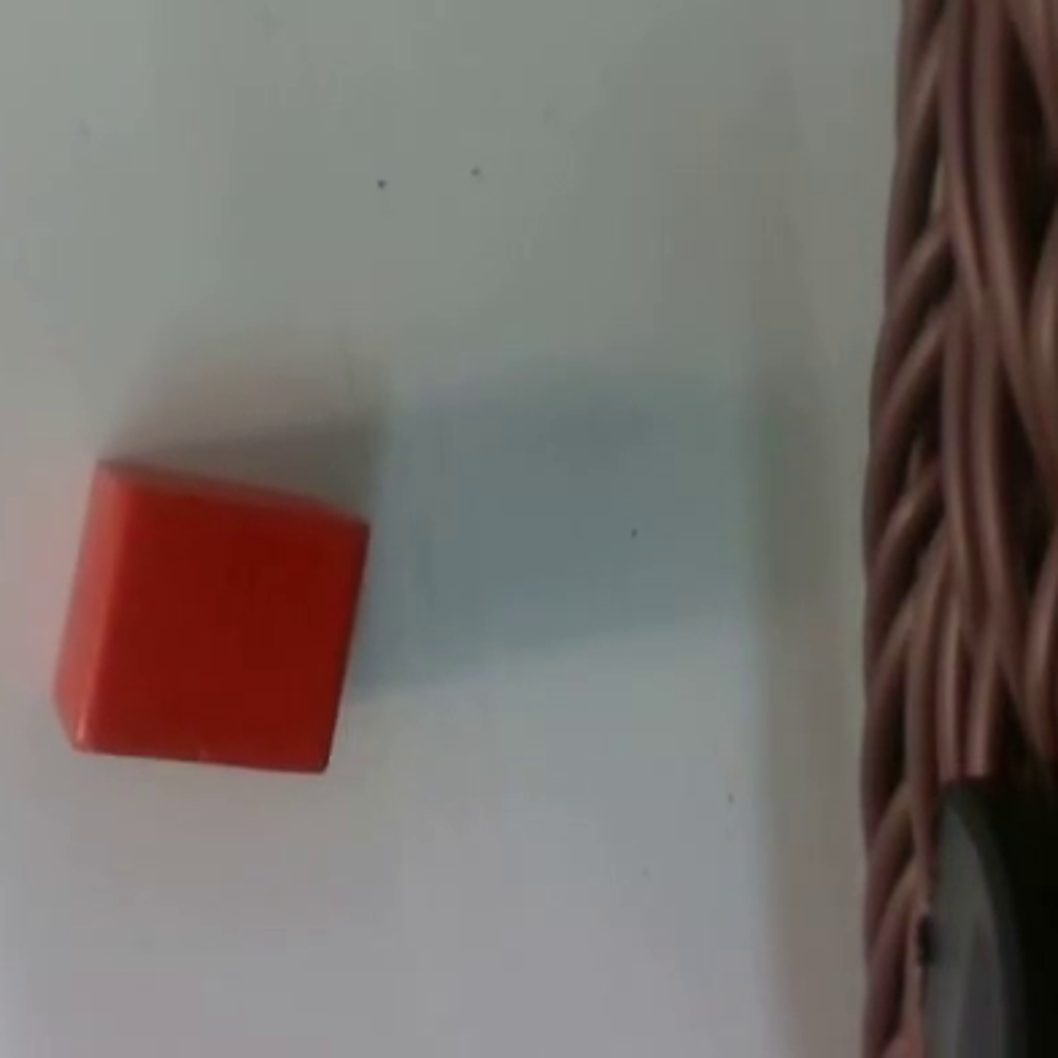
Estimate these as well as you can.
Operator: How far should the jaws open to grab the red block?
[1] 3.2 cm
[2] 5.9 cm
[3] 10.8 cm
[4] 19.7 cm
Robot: 1
